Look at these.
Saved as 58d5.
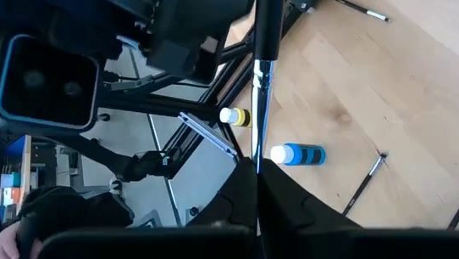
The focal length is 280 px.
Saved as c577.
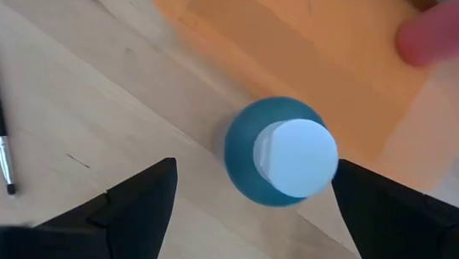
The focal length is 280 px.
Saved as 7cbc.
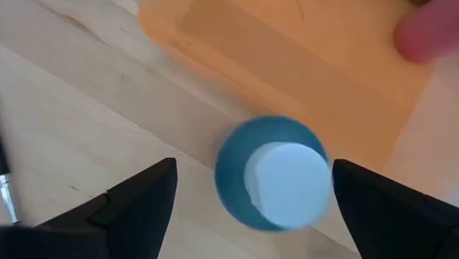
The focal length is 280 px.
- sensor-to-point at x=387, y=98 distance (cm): 26.2
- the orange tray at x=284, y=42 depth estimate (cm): 25.6
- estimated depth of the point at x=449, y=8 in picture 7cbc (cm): 20.5
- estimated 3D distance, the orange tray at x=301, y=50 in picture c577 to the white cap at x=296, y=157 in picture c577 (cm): 19.5
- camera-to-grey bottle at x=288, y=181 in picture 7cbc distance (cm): 8.8
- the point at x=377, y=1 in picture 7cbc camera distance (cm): 26.3
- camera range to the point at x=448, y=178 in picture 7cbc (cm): 26.5
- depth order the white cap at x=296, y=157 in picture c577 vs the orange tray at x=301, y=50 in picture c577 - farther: orange tray
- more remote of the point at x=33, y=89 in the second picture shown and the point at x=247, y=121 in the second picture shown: point at x=33, y=89 in the second picture shown
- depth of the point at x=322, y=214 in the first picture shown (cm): 6.4
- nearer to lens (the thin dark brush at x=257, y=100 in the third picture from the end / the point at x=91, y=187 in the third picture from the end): thin dark brush at x=257, y=100 in the third picture from the end
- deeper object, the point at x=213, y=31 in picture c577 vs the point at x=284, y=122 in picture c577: point at x=213, y=31 in picture c577
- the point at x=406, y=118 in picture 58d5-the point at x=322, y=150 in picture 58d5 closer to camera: point at x=406, y=118 in picture 58d5
